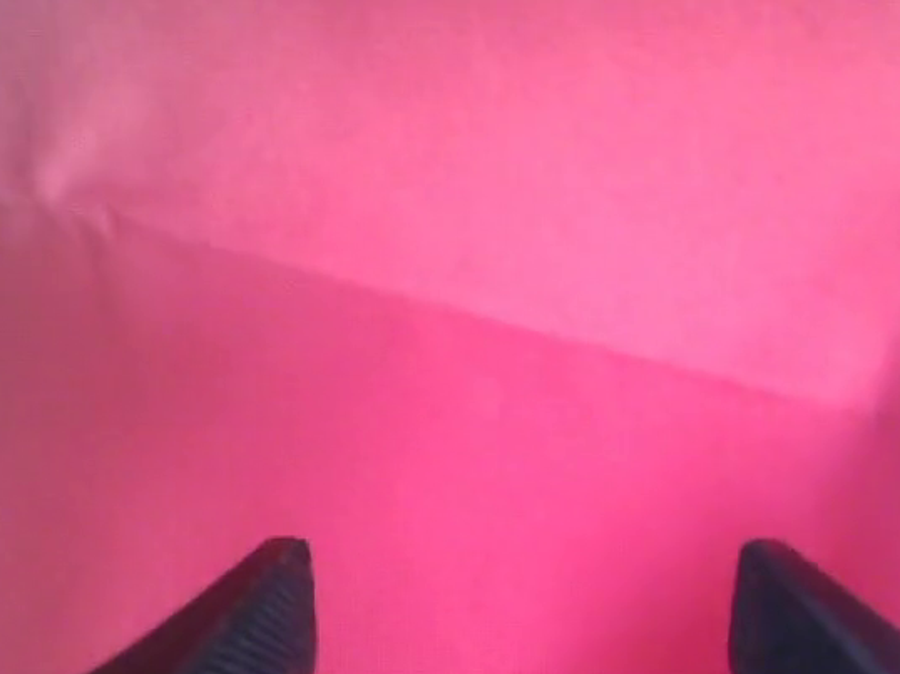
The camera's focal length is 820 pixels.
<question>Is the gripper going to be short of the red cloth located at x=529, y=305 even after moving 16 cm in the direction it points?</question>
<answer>no</answer>
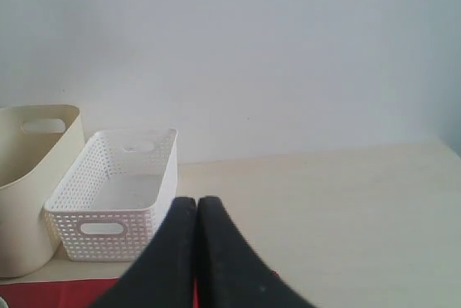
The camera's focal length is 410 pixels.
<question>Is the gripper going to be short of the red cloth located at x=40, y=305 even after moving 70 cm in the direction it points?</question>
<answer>no</answer>
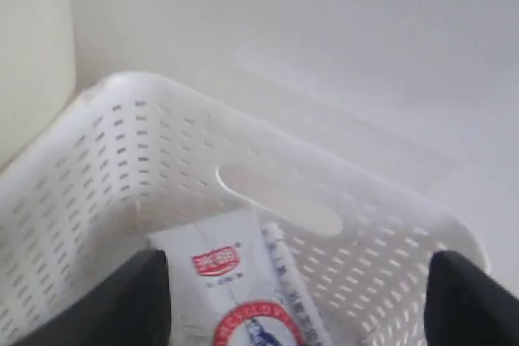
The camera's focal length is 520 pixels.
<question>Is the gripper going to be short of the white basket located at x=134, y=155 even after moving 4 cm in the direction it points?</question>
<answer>yes</answer>
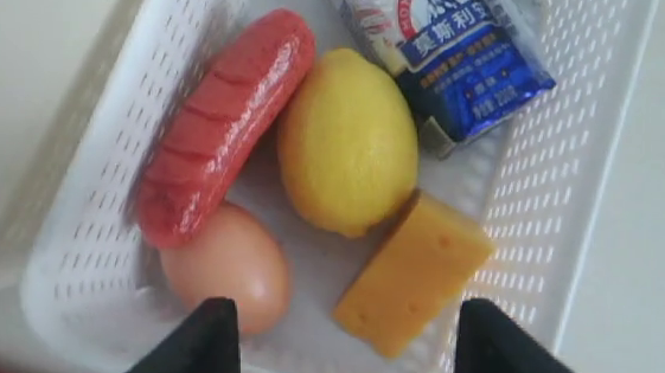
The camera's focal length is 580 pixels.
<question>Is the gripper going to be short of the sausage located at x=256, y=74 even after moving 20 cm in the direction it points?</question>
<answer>no</answer>
